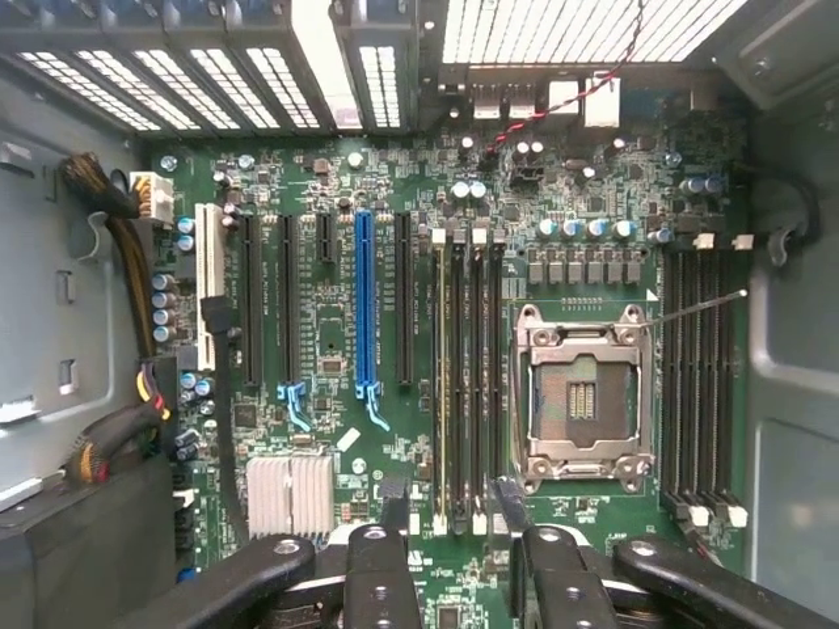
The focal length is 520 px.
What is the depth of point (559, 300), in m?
0.28
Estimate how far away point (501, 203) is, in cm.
27.8
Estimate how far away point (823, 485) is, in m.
0.23
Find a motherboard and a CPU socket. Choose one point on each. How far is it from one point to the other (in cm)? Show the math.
Motherboard: pixel (450, 302), depth ≈ 27.7 cm
CPU socket: pixel (581, 376), depth ≈ 27.8 cm
Gap in the image plane ≈ 8.1 cm
Depth gap = 27.8 − 27.7 = 0.1 cm
Straight-line distance = √(gap in the image plane² + depth gap²) = √(8.1² + 0.1²) = 8.1 cm
